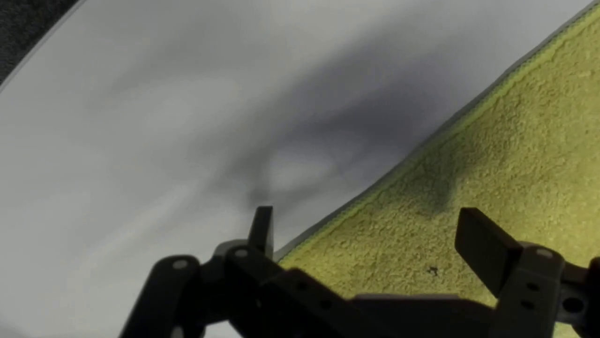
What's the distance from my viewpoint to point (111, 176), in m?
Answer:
0.17 m, roughly.
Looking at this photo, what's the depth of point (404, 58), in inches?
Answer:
I'd say 6 in.
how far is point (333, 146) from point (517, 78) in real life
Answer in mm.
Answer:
roughly 92 mm
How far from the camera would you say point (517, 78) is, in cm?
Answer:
Close to 16 cm.
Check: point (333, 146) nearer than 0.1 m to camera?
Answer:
no
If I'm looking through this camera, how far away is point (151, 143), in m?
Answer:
I'd say 0.17 m.
